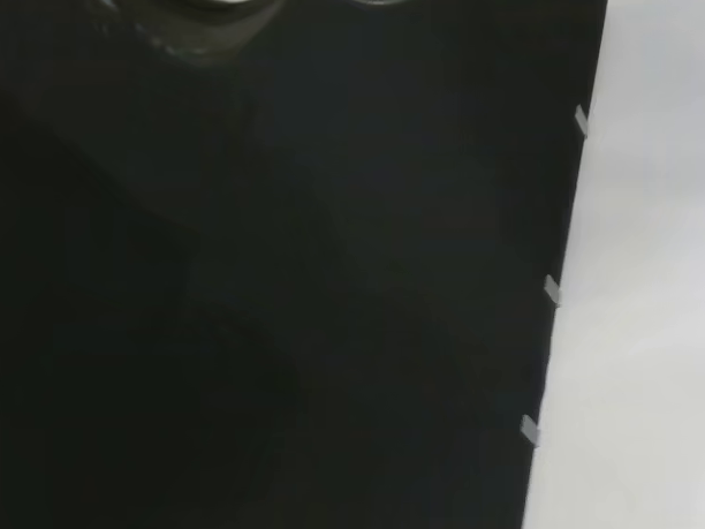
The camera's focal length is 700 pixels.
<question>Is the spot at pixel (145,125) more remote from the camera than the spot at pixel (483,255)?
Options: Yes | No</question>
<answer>No</answer>
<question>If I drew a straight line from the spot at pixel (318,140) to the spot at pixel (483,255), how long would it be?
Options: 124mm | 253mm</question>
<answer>253mm</answer>
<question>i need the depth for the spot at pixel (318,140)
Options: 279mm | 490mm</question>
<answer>490mm</answer>
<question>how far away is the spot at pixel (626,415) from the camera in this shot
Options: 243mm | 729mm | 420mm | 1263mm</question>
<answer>729mm</answer>
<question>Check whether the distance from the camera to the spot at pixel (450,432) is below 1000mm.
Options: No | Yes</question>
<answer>Yes</answer>
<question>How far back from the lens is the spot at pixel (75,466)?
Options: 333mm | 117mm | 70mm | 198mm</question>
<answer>333mm</answer>
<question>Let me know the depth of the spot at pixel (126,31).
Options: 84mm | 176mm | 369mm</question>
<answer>369mm</answer>
